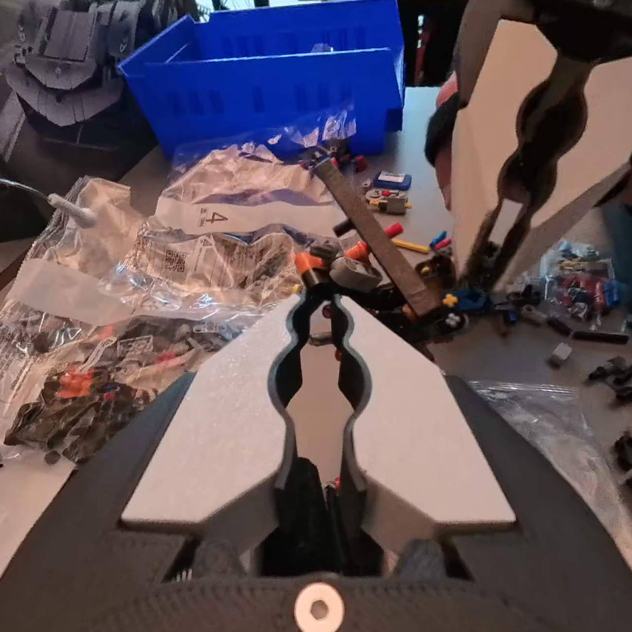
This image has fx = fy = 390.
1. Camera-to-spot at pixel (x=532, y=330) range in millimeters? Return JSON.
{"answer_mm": 266}
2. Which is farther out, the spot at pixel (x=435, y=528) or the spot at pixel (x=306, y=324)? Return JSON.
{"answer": "spot at pixel (x=306, y=324)"}
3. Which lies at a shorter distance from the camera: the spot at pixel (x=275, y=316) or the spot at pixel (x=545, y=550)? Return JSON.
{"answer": "spot at pixel (x=545, y=550)"}
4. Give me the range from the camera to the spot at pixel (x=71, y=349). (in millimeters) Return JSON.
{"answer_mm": 281}
